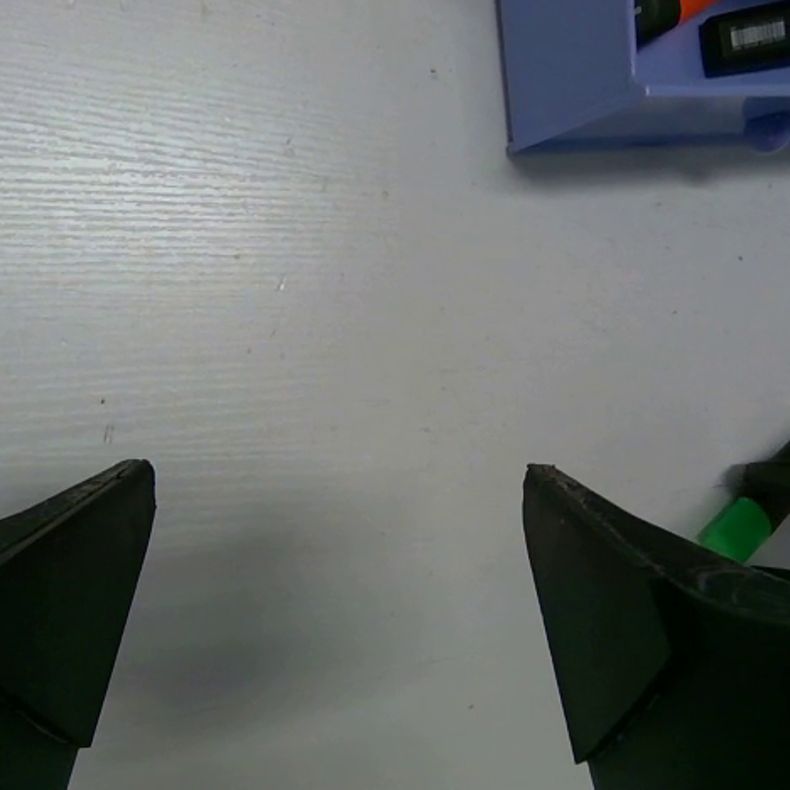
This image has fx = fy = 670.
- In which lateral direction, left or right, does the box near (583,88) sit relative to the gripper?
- right
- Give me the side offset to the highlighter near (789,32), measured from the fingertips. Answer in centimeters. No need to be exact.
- right 21cm
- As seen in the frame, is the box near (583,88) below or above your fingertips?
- above
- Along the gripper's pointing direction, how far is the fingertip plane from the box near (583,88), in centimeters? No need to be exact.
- 15cm
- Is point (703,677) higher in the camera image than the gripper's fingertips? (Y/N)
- N
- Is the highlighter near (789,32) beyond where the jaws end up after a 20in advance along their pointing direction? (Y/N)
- N
